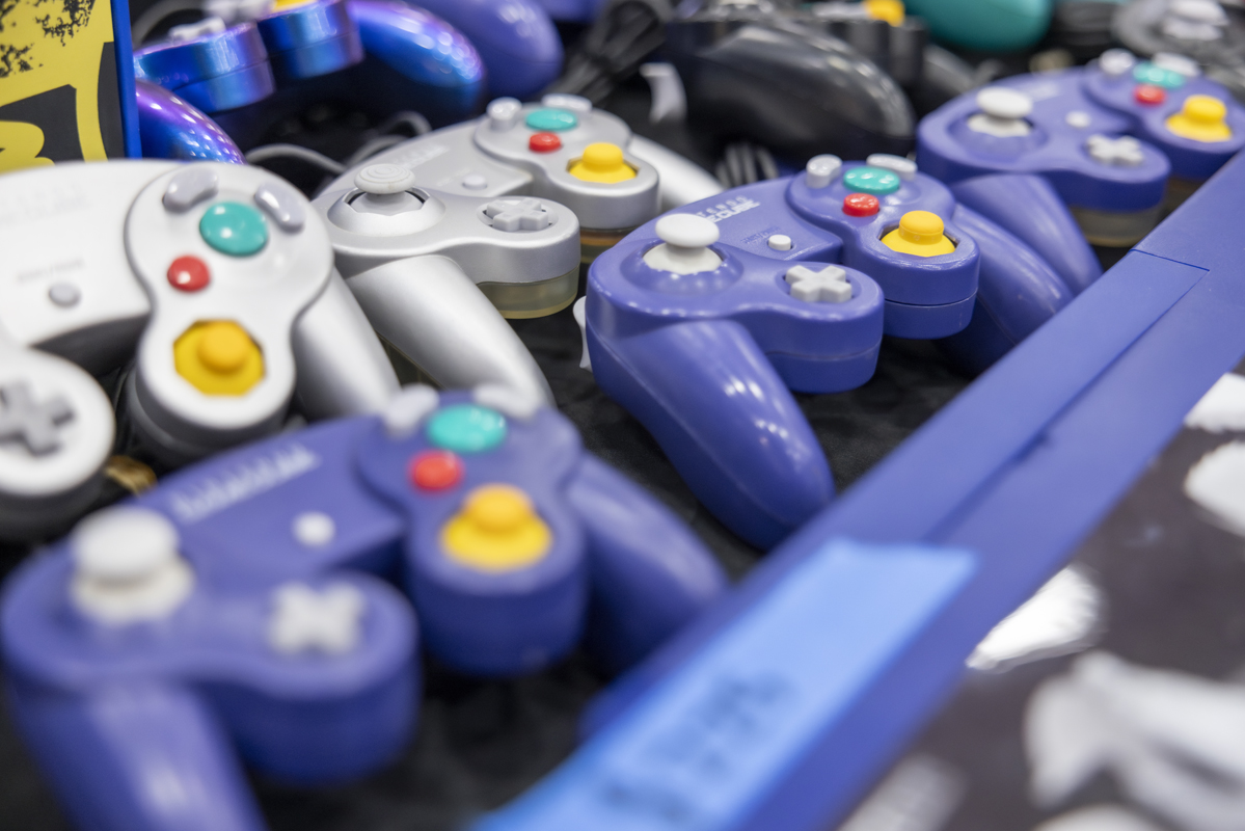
| the teal plastic object seen at x=467, y=429 end-to-end length | 1.5 cm |
| the purple gamecube controller seen at x=793, y=319–the teal plastic object seen at x=467, y=429 distance | 8.8 cm |
| farther item, the controller analog stick seen at x=127, y=566 vs the purple gamecube controller seen at x=793, y=319 | the purple gamecube controller |
| the teal plastic object seen at x=467, y=429 distance from viewpoint | 32.3 cm |
| the controller grip handle seen at x=720, y=423 end-to-end length | 6.8 cm |
| true width of the controller analog stick seen at x=127, y=566 | 2.1 cm |
| the controller grip handle seen at x=720, y=423 physical width | 3.0 cm |
